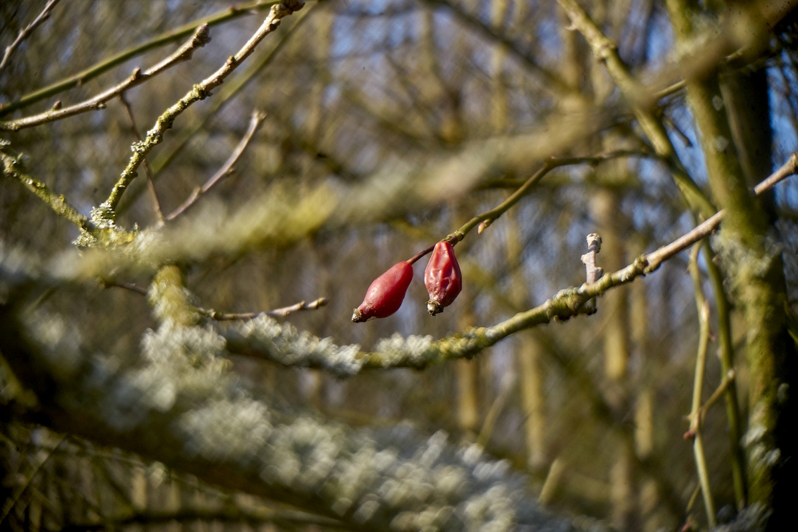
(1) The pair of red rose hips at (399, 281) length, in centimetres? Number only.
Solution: 2.9
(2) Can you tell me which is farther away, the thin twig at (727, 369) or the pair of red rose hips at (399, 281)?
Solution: thin twig
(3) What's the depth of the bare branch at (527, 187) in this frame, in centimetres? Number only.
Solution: 22.0
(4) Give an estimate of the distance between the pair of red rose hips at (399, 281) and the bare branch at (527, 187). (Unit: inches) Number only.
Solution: 2.1
